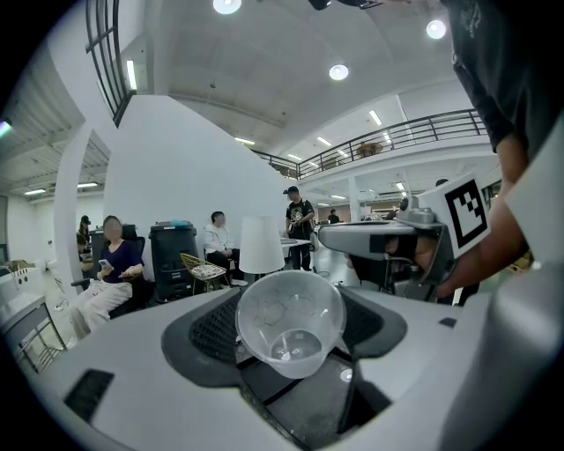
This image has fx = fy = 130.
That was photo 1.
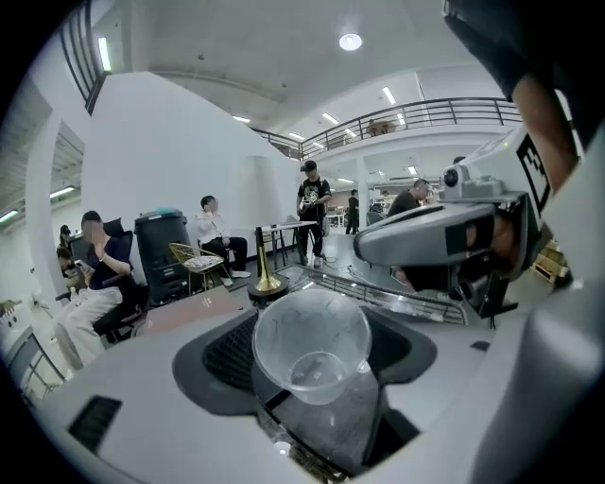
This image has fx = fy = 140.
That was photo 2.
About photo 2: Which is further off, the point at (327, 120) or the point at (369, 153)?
the point at (327, 120)
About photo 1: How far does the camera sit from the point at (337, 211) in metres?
approximately 7.67 m
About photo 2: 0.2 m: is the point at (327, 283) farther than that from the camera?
yes
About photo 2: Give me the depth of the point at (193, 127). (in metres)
approximately 1.56 m
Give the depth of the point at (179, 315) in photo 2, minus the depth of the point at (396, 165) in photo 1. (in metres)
-2.52 m
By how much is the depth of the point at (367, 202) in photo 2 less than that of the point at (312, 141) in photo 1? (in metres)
2.74 m
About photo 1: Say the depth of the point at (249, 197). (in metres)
approximately 2.79 m
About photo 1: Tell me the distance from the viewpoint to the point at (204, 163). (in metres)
approximately 2.12 m
